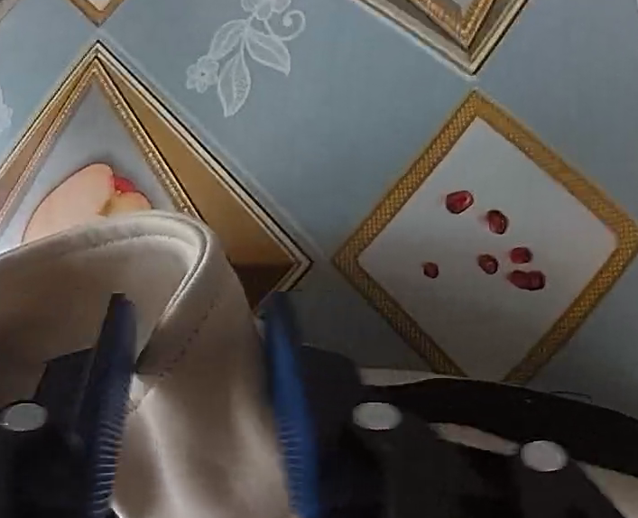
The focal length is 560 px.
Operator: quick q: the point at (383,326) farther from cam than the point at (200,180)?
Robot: no
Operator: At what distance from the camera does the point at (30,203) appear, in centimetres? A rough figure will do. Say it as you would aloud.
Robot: twenty-two centimetres
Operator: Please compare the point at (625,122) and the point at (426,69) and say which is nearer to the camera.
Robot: the point at (625,122)
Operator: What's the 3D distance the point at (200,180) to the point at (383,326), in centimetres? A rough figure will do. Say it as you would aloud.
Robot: eight centimetres
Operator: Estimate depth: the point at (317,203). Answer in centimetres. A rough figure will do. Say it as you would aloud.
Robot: eighteen centimetres
